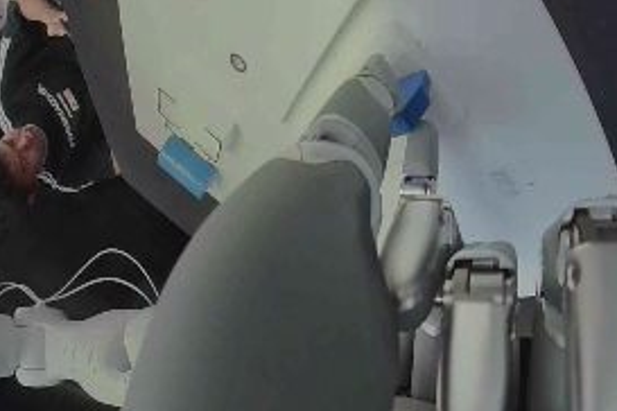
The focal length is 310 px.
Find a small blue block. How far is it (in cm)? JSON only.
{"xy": [177, 159], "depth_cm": 28.5}
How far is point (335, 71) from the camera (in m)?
0.16
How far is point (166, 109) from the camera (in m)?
0.23
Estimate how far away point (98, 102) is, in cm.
35.2
